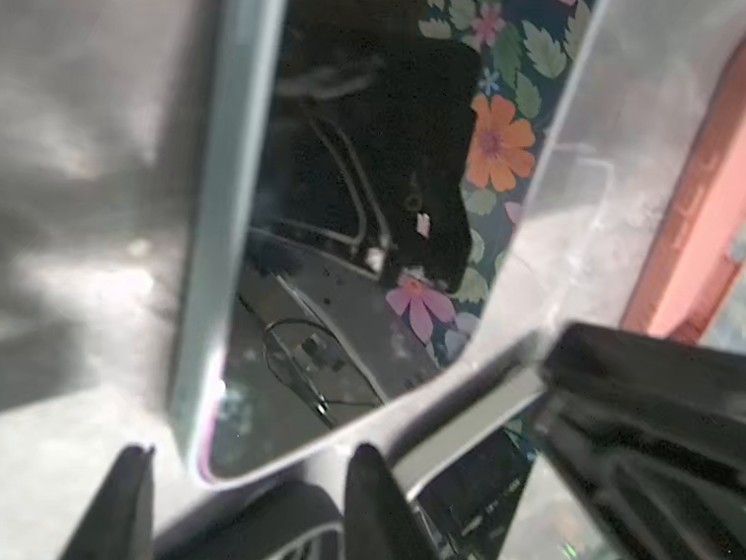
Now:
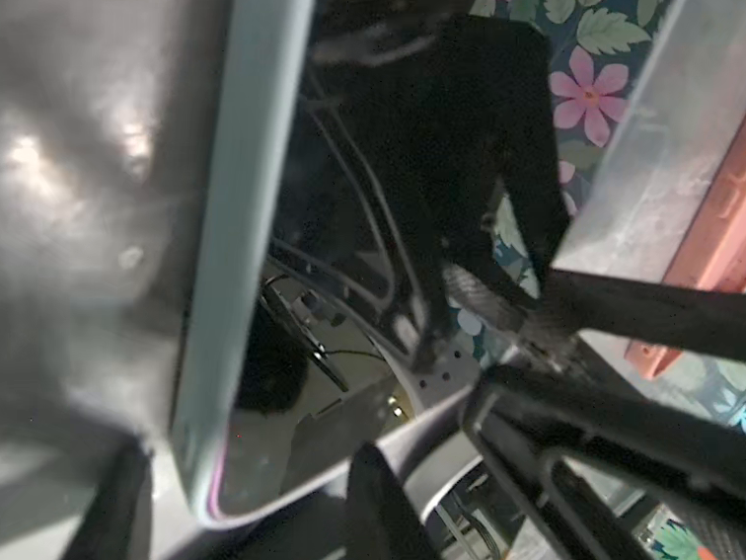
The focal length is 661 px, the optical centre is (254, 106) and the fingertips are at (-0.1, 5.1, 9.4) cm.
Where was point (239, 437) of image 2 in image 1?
[225, 402]
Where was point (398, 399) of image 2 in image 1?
[363, 386]
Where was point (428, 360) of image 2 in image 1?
[388, 354]
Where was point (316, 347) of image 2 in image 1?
[289, 339]
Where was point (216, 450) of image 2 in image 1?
[206, 413]
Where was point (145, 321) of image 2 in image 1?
[150, 303]
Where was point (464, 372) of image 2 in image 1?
[422, 369]
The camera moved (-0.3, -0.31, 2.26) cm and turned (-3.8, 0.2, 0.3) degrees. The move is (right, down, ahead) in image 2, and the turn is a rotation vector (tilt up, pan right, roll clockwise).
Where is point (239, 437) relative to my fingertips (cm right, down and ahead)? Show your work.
Match in image 1: (225, 402)
Lens distortion: small
Corrected for the turn = (225, 402) rotated by (3.8, -0.2, -0.3) degrees = (225, 351)
Shift in y = 351 - 437 = -86 px
Pixels from centre = 351 - 106 = 245 px
Depth = (focal length * move down - pixels from centre * move ahead) / shift = (661 * (-0.31) - 245 * 2.26) / (-86) = (-204.91 - 553.7) / (-86) = -758.61 / (-86) = 8.8 cm
Right of the camera ~ -0.2 cm
Down from the camera ~ 4.1 cm
From the fingertips = (right, down, depth) - fingertips = (-0.2, 4.1, 8.8) - (-0.1, 5.1, 9.4) = (-0.1, -1.0, -0.6) cm
Between the fingers? maybe
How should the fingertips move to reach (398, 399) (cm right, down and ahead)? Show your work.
Match in image 1: (363, 386)
Lens distortion: small
Corrected for the turn = (363, 386) rotated by (3.8, -0.2, -0.3) degrees = (359, 335)
Shift in y = 335 - 399 = -64 px
Pixels from centre = 335 - 106 = 229 px
Depth = (focal length * move down - pixels from centre * move ahead) / shift = (661 * (-0.31) - 229 * 2.26) / (-64) = (-204.91 - 517.54) / (-64) = -722.45 / (-64) = 11.3 cm
Right of the camera ~ 2.5 cm
Down from the camera ~ 4.7 cm
From the fingertips = (right, down, depth) - fingertips = (2.5, 4.7, 11.3) - (-0.1, 5.1, 9.4) = (2.6, -0.4, 1.9) cm
Between the fingers? no
